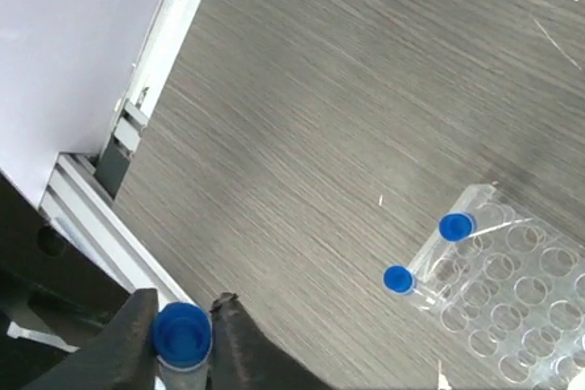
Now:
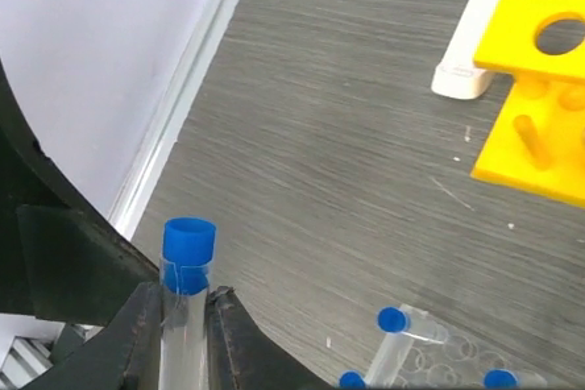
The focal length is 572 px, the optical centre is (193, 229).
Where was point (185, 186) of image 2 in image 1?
[235, 2]
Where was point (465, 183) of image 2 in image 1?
[579, 33]
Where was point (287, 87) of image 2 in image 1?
out of view
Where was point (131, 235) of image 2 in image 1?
[174, 55]
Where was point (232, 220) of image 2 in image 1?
[288, 50]
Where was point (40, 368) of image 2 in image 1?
[85, 187]
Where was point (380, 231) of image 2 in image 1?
[459, 82]
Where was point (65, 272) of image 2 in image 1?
moved
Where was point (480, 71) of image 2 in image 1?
out of view
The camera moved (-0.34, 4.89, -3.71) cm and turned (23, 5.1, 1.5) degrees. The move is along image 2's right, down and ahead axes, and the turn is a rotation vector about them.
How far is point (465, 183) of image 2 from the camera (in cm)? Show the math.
In image 1: (579, 33)
Lens distortion: too large to triangulate
Depth: about 36.3 cm
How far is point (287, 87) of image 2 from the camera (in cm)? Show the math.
In image 1: out of view, so can't triangulate
Depth: about 46.4 cm
